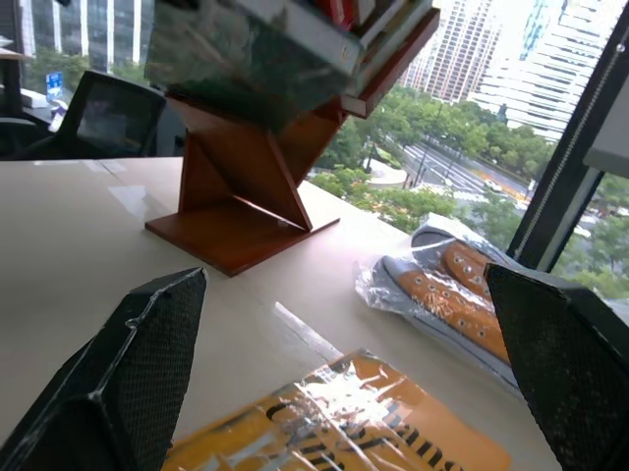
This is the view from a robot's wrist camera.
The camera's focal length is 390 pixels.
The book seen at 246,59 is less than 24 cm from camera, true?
No.
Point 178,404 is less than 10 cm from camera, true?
Yes.
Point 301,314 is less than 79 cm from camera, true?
Yes.
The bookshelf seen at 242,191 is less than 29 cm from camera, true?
No.
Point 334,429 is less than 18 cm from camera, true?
No.
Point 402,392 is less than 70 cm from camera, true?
Yes.
